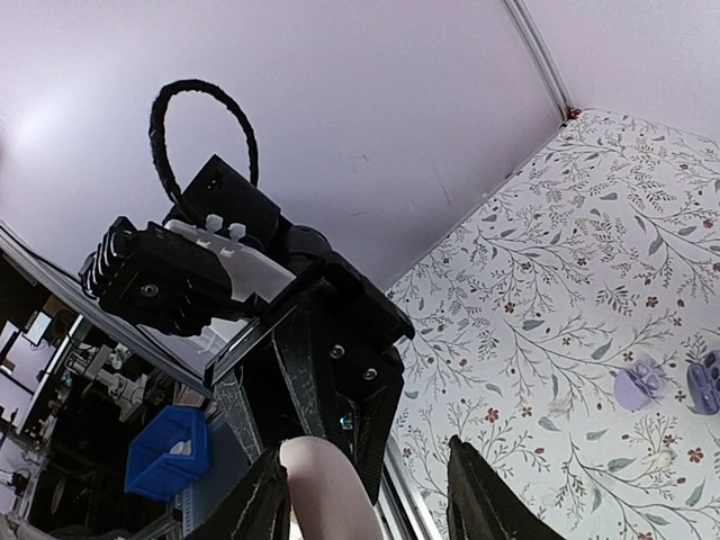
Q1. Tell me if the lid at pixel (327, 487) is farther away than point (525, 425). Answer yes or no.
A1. no

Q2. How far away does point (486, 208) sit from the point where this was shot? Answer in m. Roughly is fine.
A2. 0.70 m

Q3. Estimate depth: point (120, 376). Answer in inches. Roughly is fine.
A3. 46 in

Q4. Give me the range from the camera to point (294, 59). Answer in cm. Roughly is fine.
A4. 57 cm

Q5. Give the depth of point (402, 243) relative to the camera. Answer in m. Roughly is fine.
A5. 0.79 m

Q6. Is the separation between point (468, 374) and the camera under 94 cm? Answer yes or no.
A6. yes

